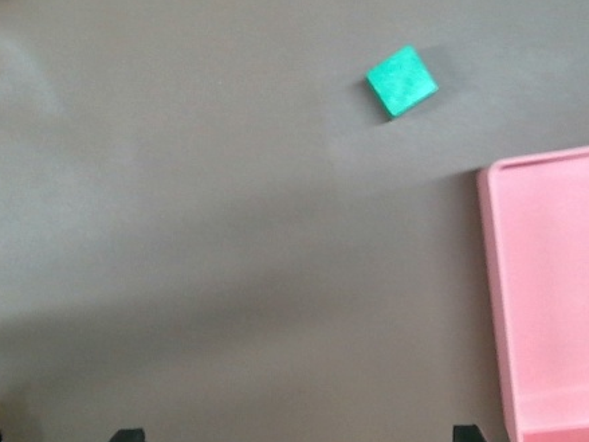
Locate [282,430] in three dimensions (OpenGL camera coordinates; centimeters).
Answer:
(-1.4, -24.6, -60.2)

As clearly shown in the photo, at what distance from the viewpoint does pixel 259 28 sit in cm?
54.2

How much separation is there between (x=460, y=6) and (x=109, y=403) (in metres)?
0.592

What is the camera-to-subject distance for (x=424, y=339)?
562 mm

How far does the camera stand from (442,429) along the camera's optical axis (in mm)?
573

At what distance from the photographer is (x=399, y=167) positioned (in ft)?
1.774

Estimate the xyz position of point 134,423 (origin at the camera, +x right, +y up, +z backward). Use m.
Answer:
(-0.192, -0.244, -0.628)

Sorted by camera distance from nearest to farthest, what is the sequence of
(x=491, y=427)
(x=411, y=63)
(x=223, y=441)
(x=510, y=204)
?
(x=411, y=63) → (x=510, y=204) → (x=491, y=427) → (x=223, y=441)

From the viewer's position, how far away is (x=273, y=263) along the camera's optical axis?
576mm

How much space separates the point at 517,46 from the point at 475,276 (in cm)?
23.7

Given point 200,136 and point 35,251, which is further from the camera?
point 35,251

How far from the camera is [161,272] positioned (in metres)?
0.596

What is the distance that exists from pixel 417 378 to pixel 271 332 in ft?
0.568

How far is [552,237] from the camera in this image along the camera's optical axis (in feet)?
1.719

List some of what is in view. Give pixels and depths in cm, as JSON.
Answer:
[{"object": "bin", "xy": [499, 309], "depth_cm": 48.1}]

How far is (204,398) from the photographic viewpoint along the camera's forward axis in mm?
611

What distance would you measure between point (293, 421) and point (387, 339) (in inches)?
5.88

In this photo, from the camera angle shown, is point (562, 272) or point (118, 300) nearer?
point (562, 272)
